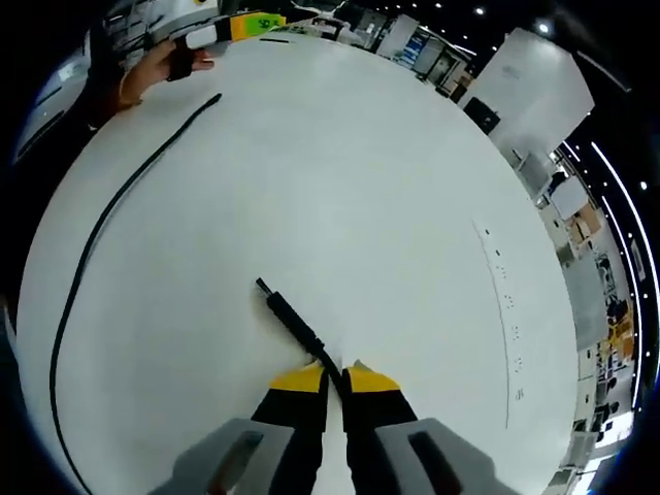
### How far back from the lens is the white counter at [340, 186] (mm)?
187 mm

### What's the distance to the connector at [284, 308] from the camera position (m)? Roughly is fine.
0.12 m

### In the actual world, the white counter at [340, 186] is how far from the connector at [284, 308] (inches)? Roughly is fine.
5 in

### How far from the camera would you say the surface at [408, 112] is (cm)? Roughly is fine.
37 cm

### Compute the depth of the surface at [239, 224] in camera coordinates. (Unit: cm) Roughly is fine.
14 cm

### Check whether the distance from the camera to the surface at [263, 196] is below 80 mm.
no

